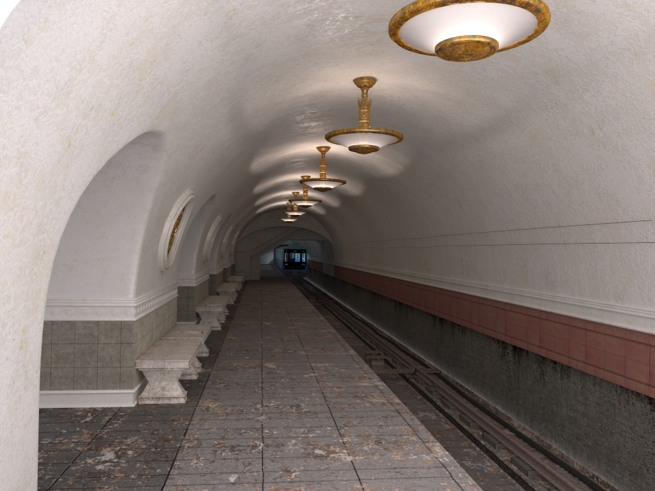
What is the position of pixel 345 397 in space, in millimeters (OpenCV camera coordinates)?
(217, 1873, 6992)

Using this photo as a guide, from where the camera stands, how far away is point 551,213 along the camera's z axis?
7691 mm

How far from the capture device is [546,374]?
8.47 m

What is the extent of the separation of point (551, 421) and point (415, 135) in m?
4.92

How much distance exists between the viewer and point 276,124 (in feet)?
29.1

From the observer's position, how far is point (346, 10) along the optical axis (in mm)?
5021

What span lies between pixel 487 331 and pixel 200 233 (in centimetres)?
626

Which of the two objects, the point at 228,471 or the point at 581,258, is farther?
the point at 581,258

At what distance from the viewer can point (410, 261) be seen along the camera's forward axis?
1568 cm

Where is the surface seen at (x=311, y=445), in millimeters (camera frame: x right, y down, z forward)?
(-151, 1852, 5239)

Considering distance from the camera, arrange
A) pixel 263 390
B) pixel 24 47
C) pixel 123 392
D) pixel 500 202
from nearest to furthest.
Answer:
1. pixel 24 47
2. pixel 123 392
3. pixel 263 390
4. pixel 500 202

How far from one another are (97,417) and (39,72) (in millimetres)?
4411

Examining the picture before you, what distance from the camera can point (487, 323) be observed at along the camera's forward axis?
1043 centimetres

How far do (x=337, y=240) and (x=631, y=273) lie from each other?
76.0 feet

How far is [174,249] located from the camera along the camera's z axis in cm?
851

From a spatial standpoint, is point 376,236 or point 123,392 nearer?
point 123,392

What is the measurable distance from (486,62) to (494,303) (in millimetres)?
5251

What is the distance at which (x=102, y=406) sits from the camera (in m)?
6.40

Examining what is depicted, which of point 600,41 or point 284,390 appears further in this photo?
point 284,390

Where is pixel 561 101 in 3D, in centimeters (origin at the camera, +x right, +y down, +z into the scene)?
(245, -151, 594)

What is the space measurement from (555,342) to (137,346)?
5.63 m

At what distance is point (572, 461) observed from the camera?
7616mm

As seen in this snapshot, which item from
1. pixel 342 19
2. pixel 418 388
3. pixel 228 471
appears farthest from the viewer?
pixel 418 388
